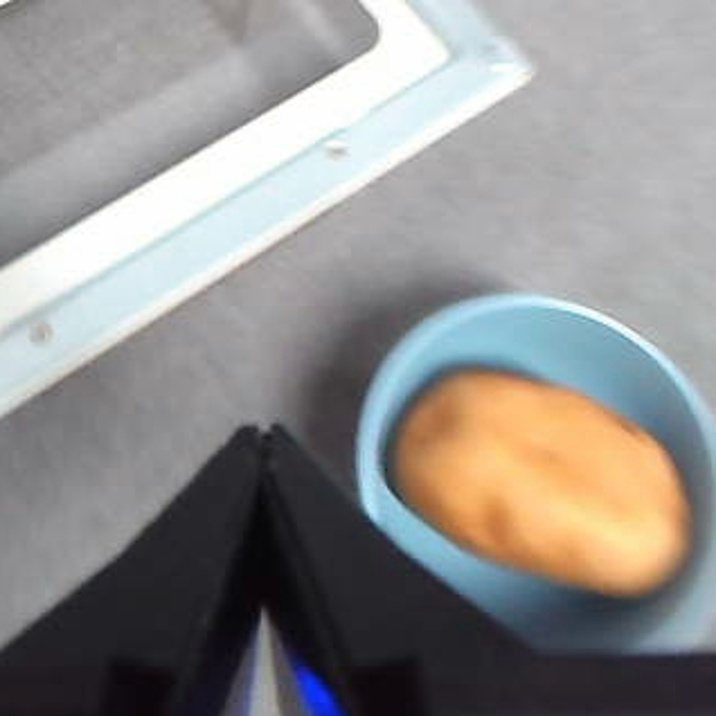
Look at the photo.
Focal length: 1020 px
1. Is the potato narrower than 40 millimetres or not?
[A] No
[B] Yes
A
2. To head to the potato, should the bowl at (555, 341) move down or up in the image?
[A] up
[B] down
B
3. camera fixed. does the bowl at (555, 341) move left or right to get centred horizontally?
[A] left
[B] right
A
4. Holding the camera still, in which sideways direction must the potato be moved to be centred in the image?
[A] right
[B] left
B
